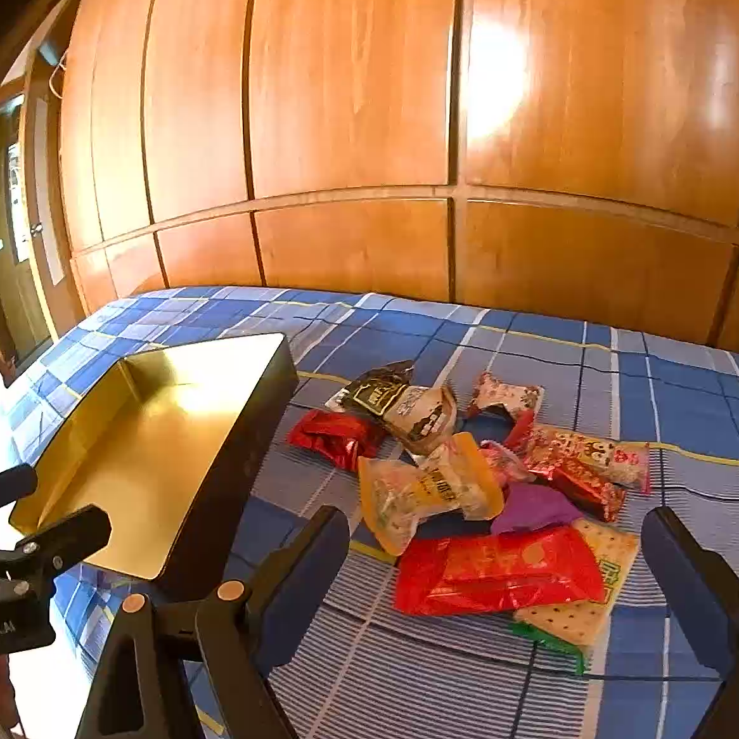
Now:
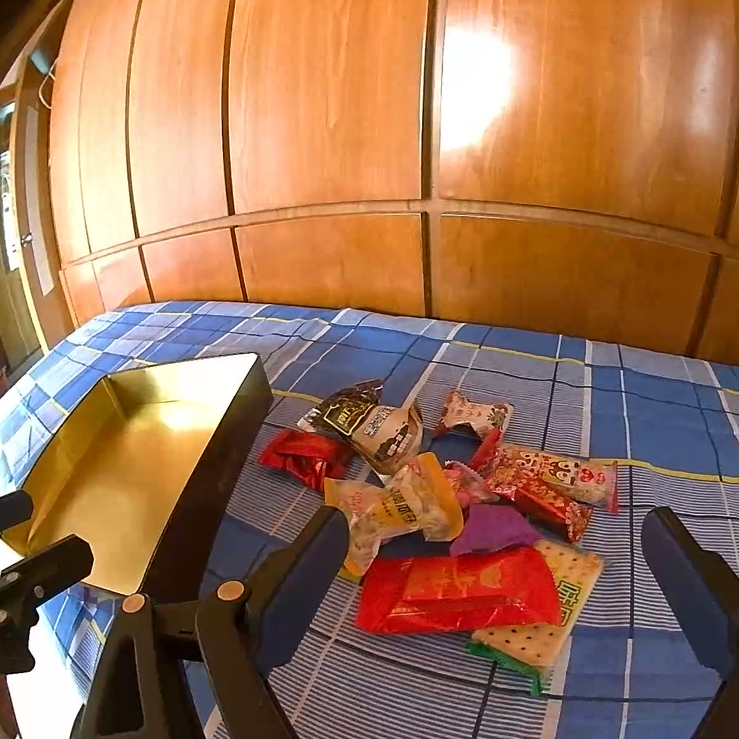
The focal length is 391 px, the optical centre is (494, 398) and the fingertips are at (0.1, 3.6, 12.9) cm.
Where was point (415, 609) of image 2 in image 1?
[455, 589]
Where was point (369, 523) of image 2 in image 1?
[406, 502]
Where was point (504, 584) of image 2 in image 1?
[547, 562]
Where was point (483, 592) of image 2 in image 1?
[526, 571]
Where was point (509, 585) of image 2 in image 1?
[552, 564]
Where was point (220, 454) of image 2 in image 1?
[244, 436]
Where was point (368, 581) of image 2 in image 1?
[404, 562]
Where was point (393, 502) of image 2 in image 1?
[432, 480]
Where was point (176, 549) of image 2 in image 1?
[198, 533]
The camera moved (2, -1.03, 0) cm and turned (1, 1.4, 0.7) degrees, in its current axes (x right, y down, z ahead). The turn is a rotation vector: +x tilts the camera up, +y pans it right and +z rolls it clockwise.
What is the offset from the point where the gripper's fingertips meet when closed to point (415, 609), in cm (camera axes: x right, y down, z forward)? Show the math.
In image 1: (455, 589)
Lens distortion: too large to triangulate
Depth ~ 19.4 cm
Right of the camera ~ -4.4 cm
Down from the camera ~ 11.9 cm
From the fingertips = (right, down, depth) - fingertips = (-4.4, 11.9, 19.4) - (0.1, 3.6, 12.9) = (-4.5, 8.3, 6.5) cm
Between the fingers? no
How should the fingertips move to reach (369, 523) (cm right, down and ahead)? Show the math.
In image 1: (406, 502)
Lens distortion: too large to triangulate
Depth ~ 23.2 cm
Right of the camera ~ -8.0 cm
Down from the camera ~ 8.0 cm
From the fingertips = (right, down, depth) - fingertips = (-8.0, 8.0, 23.2) - (0.1, 3.6, 12.9) = (-8.1, 4.4, 10.3) cm
Between the fingers? no
